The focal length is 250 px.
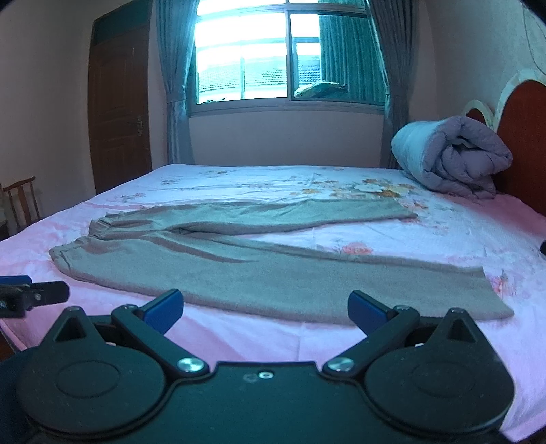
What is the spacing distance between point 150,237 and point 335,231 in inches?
15.60

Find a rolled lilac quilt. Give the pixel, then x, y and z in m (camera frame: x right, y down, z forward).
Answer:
(454, 157), at (0.741, -0.305, 0.786)

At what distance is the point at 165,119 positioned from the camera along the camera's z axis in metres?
1.873

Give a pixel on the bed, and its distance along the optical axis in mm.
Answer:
(392,235), 506 mm

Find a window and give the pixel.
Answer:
(273, 57)

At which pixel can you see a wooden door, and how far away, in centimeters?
(119,115), 190.8 centimeters

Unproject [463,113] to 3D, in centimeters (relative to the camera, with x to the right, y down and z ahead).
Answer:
(125.8, -77.7, 114.4)

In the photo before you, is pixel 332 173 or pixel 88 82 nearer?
pixel 332 173

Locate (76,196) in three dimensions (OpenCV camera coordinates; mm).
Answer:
(-1963, -381, 2029)

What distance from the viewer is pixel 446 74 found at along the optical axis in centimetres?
125.3

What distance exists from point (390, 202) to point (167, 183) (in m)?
0.944

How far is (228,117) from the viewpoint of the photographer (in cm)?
183.8

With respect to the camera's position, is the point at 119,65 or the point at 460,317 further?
the point at 119,65

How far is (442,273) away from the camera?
0.351 m

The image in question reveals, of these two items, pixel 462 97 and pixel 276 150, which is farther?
pixel 276 150

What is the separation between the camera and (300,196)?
785 mm

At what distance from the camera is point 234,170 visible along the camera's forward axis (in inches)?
53.60

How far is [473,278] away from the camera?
327 mm

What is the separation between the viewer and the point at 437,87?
4.686ft

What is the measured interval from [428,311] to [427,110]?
193.4cm

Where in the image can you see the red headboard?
(526, 136)

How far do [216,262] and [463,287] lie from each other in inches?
16.37
